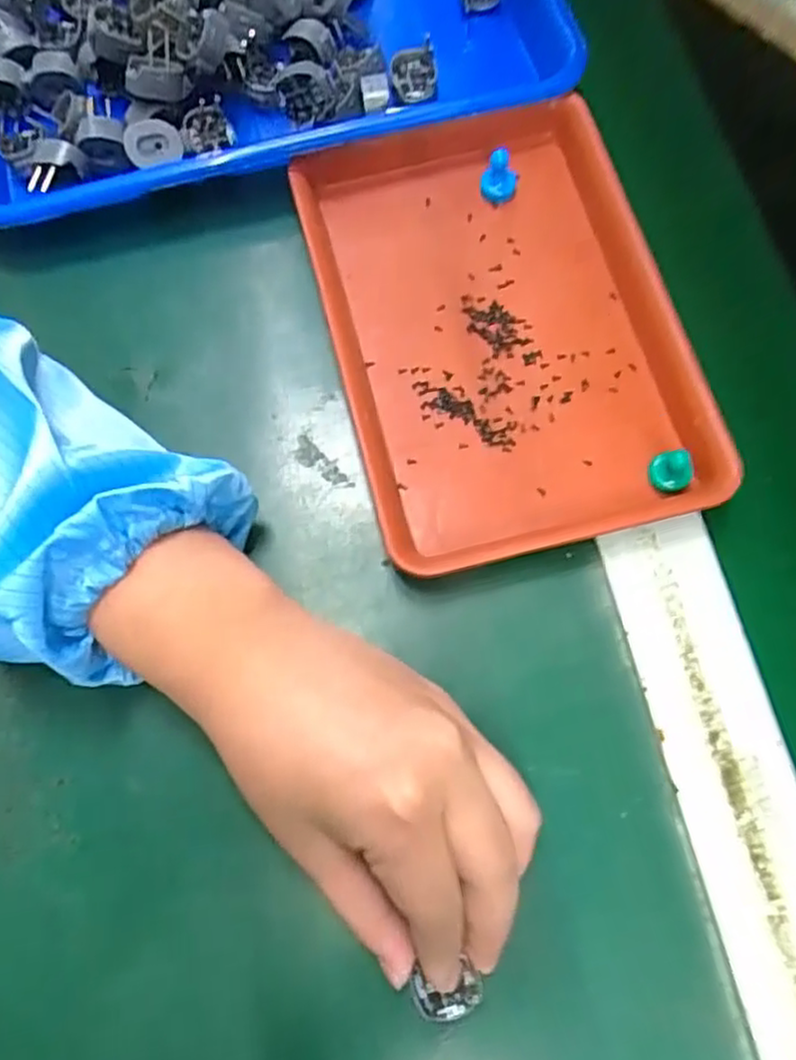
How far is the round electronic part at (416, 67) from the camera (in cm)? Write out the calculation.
Endpoints: (427, 37), (427, 102)
Real span ≈ 3.5 cm
Apparent span = 102 − 37 = 65 px
Focal length ≈ 710 px
Depth = focal length × real span / apparent span = 710 × 3.5 / 65 = 38.2 cm
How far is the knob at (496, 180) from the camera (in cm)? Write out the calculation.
Endpoints: (498, 148), (498, 205)
Real span ≈ 3.0 cm
Apparent span = 205 − 148 = 57 px
Depth = focal length × real span / apparent span = 710 × 3.0 / 57 = 37.4 cm
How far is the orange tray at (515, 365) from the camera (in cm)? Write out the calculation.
Endpoints: (463, 118), (573, 543)
Real span ≈ 21.3 cm
Apparent span = √((573 − 463)² + (543 − 118)²) = 439 px
Depth = focal length × real span / apparent span = 710 × 21.3 / 439 = 34.4 cm
